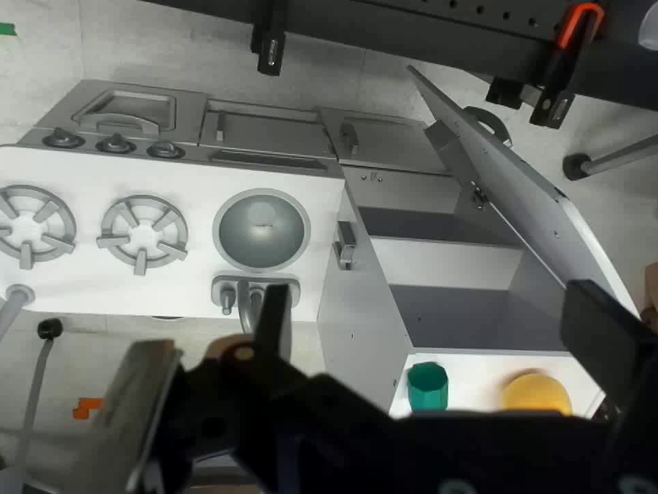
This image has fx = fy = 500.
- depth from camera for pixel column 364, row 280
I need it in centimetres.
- about 71.4 cm
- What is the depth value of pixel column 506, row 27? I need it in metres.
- about 0.466 m
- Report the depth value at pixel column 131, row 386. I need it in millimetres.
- about 96 mm
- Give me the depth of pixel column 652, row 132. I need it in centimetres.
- about 143.0 cm
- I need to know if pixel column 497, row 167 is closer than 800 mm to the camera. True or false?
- true
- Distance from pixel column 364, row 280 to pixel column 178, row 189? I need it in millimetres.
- about 343 mm
